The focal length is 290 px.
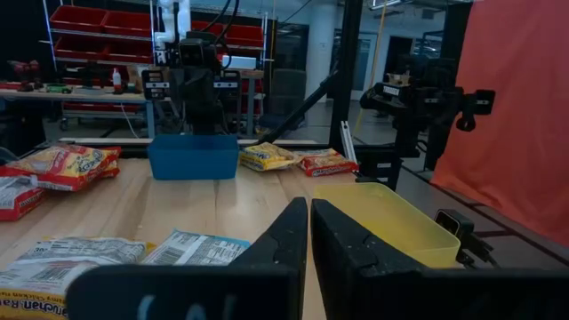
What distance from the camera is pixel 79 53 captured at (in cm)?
378.0

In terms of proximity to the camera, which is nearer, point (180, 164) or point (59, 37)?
point (180, 164)

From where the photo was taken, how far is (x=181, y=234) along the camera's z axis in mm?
369

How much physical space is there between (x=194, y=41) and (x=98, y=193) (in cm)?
33.2

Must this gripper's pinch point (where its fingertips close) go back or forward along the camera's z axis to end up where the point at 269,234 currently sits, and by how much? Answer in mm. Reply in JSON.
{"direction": "back", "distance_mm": 35}

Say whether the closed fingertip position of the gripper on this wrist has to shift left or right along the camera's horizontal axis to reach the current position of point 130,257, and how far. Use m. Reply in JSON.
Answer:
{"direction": "left", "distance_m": 0.188}

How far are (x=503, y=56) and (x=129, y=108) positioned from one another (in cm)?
405.1

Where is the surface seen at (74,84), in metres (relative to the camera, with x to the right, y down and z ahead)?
(-2.171, -0.796, 2.917)

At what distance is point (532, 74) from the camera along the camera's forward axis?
2277 millimetres

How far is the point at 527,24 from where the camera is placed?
89.47 inches

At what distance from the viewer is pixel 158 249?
334 millimetres

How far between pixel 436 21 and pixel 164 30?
4.281 meters

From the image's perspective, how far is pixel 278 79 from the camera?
3.873 meters

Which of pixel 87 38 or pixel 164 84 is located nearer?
pixel 164 84

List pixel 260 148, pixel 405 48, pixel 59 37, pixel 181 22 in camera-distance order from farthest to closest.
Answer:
pixel 405 48 → pixel 59 37 → pixel 181 22 → pixel 260 148

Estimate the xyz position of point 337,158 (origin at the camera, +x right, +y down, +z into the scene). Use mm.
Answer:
(128, -10, 725)

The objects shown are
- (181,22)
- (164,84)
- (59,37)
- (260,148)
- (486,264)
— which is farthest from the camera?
(59,37)

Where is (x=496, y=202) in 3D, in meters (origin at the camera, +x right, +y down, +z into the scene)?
(1.933, 0.364, 2.620)

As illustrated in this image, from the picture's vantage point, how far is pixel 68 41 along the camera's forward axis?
3783 mm

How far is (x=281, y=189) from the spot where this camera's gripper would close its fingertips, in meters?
0.490

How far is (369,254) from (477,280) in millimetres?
30

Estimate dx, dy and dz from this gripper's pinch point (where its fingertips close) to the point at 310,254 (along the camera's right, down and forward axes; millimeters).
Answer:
(24, 108, 289)

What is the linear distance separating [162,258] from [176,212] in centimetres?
17.6

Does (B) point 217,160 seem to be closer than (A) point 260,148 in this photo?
Yes

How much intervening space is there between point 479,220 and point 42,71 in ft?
14.458

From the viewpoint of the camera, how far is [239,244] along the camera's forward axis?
36.4 cm

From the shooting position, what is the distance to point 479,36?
102.74 inches
